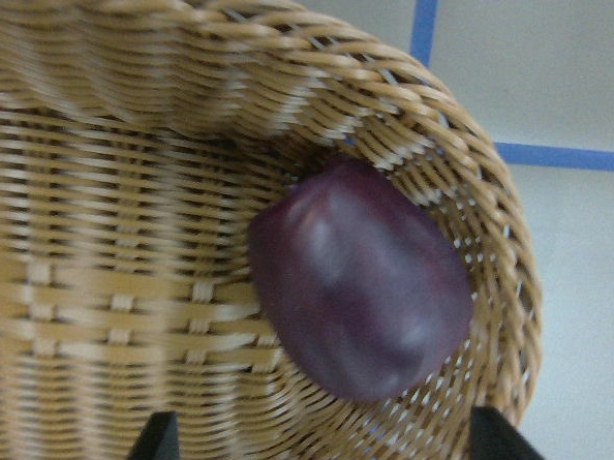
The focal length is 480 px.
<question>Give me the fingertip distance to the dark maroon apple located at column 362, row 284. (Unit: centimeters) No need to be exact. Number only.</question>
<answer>5</answer>
